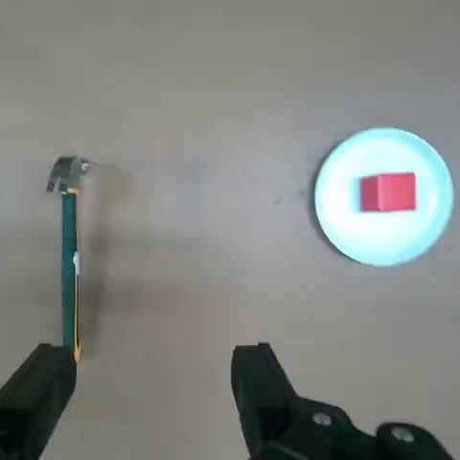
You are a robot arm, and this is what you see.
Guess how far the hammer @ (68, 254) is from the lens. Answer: approx. 0.482 m
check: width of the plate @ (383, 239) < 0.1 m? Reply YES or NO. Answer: NO
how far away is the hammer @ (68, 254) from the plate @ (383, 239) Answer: approx. 0.434 m
